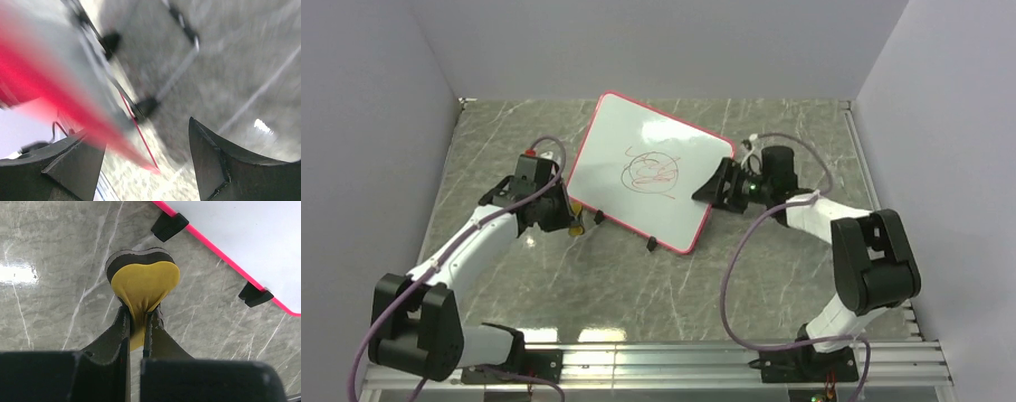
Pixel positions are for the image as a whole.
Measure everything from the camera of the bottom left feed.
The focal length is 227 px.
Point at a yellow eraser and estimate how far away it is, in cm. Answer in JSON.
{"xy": [143, 282], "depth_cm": 11.7}
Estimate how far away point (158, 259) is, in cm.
11.6
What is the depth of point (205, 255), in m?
0.25
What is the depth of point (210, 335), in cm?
29.7
